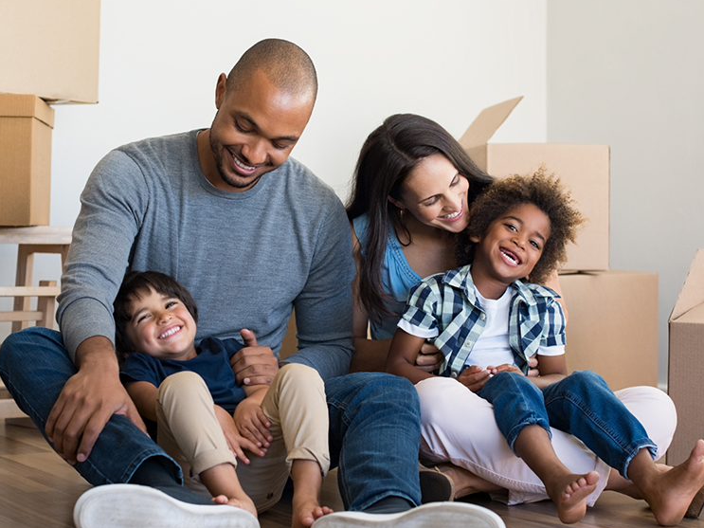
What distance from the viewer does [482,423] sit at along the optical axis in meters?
1.36

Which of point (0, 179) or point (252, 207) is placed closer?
point (252, 207)

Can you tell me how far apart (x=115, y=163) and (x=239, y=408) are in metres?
0.43

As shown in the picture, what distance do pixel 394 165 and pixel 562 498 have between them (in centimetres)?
69

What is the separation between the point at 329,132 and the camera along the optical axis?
107 inches

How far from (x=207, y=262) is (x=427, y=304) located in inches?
15.1

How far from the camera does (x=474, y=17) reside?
9.99 ft

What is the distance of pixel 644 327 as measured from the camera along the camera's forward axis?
2.12m

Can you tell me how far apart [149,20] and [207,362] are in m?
1.35

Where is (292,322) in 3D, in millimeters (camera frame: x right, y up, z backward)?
(-122, -120, -1832)

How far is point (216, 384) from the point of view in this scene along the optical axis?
1.31 metres

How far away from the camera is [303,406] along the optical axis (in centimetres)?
118

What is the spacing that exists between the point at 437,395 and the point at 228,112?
1.75 ft

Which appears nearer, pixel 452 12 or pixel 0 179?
pixel 0 179

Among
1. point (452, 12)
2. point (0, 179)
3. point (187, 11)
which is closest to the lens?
point (0, 179)

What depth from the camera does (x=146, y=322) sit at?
135 cm

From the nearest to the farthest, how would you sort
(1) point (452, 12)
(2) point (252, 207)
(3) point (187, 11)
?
1. (2) point (252, 207)
2. (3) point (187, 11)
3. (1) point (452, 12)

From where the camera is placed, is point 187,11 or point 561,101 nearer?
point 187,11

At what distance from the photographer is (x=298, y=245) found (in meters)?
1.49

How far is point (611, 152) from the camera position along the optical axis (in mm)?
2881

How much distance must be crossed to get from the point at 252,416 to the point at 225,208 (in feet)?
1.21

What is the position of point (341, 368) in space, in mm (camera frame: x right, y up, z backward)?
(-17, -170, -1470)

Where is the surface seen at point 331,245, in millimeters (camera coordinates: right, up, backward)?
(-35, 31, -1521)
